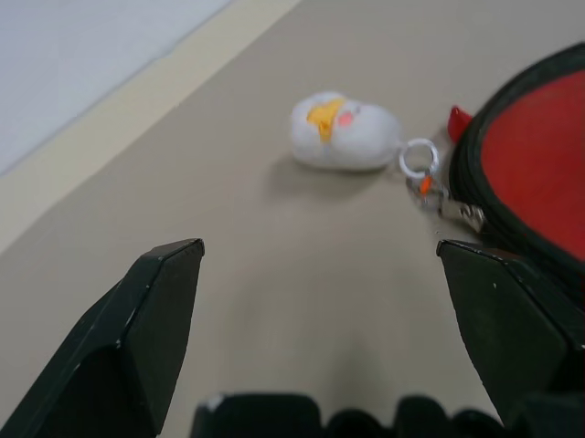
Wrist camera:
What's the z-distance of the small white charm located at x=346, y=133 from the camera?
Roughly 187 millimetres from the viewpoint.
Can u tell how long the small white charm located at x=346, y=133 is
I make the small white charm located at x=346, y=133 about 61 millimetres.
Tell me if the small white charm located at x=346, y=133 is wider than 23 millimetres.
Yes.
